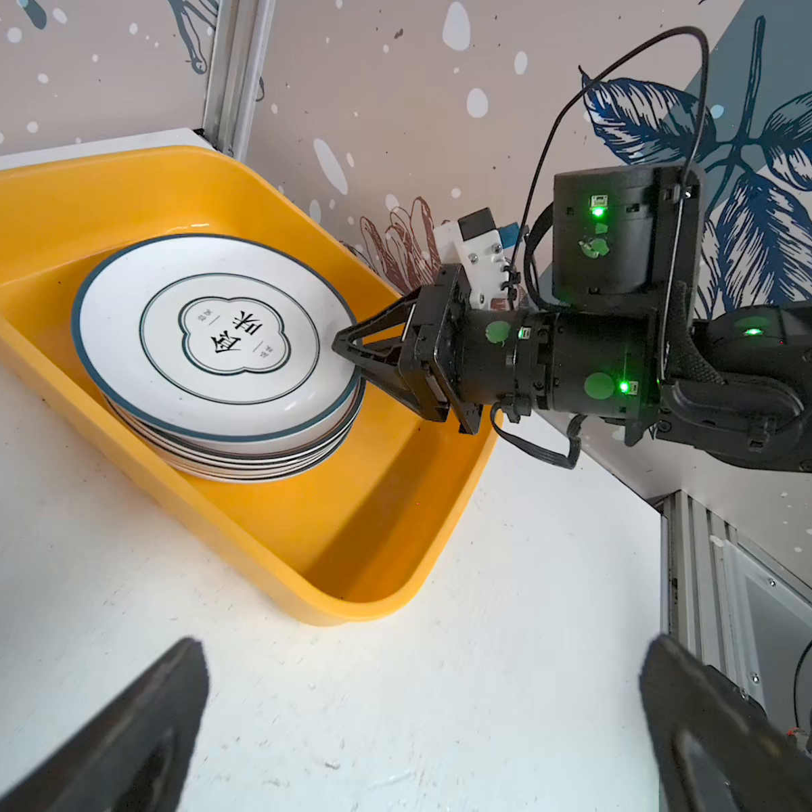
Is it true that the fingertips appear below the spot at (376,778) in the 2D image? No.
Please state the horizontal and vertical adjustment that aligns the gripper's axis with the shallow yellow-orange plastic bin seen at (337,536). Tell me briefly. Move 0.058 metres to the left and 0.145 metres down.
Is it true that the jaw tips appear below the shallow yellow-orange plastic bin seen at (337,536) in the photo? Yes.
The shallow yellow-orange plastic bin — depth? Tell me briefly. That's 0.329 metres.
